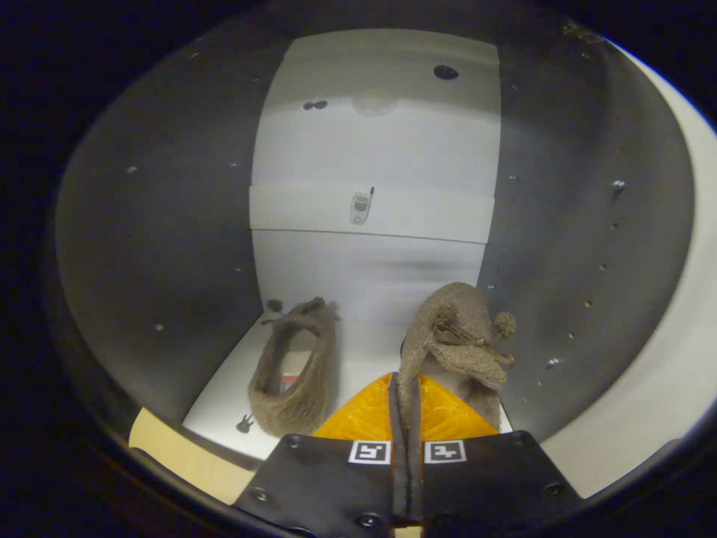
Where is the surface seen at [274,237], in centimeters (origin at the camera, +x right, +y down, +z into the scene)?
(-13.4, -5.7, 36.9)

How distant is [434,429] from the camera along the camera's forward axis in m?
0.074

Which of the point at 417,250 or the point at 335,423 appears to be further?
the point at 417,250

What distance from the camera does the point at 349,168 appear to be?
1.029 feet

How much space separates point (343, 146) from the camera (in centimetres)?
30.2

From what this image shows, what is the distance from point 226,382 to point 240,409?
50 millimetres

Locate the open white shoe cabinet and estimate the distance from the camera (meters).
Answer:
(371, 254), 0.358 meters

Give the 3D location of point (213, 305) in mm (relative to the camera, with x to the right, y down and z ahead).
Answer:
(-189, 50, 271)

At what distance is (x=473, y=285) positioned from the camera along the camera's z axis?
0.353 m

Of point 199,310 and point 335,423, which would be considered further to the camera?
point 199,310

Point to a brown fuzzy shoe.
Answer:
[296, 373]

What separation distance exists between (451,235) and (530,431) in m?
0.305

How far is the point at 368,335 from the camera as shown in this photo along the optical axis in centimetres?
36.2

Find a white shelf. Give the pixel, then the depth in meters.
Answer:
(371, 213), 0.334 meters

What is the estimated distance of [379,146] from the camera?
296mm

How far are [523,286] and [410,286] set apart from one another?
18.1 centimetres

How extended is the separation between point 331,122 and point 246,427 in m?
0.430

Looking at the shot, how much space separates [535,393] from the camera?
156 mm

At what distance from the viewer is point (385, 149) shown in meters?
0.296

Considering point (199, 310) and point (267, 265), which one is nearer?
point (199, 310)
